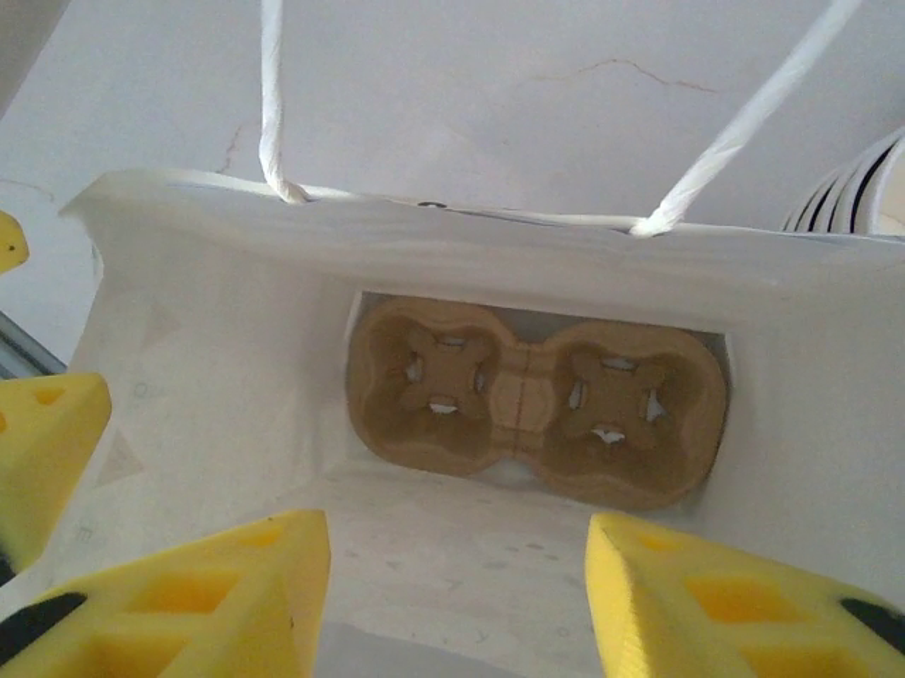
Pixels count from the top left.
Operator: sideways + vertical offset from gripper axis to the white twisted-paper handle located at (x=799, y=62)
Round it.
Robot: Go 22 cm right and 7 cm up.
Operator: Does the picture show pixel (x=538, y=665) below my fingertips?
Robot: Yes.
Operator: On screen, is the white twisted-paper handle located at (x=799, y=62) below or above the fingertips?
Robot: The white twisted-paper handle located at (x=799, y=62) appears above the fingertips in the picture.
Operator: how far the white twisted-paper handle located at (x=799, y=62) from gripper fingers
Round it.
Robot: I estimate 39 cm.
